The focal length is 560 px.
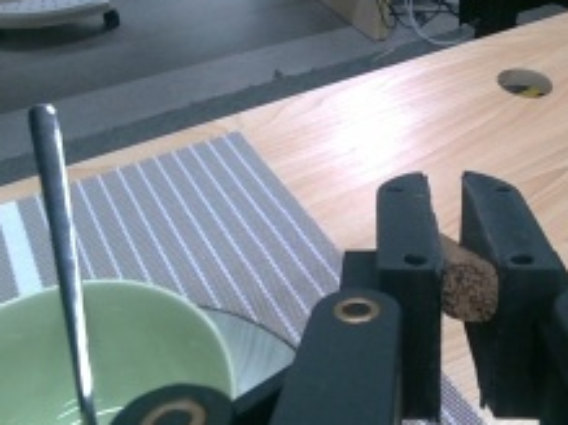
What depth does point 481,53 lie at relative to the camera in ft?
1.665

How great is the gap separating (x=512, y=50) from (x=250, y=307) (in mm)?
371

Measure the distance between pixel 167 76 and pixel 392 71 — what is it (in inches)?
51.20

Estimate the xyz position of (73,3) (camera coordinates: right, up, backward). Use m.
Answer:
(-0.628, 0.639, -1.821)

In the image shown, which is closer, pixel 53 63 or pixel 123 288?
pixel 123 288

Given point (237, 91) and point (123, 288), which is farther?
point (237, 91)

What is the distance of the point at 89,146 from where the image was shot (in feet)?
4.758

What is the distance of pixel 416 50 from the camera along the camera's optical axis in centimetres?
174.7

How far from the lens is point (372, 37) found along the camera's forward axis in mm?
1821

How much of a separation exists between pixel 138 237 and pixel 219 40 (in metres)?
1.594

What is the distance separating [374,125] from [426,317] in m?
0.370

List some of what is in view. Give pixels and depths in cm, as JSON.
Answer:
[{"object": "utensil", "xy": [66, 255], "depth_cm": 23.5}]

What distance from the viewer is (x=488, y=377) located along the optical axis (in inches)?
3.18

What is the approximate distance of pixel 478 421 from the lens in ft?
0.832

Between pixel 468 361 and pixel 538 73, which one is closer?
pixel 468 361

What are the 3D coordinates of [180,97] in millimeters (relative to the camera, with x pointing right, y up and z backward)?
(-275, 317, -1599)

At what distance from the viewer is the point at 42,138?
9.38 inches

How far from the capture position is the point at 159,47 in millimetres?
1817
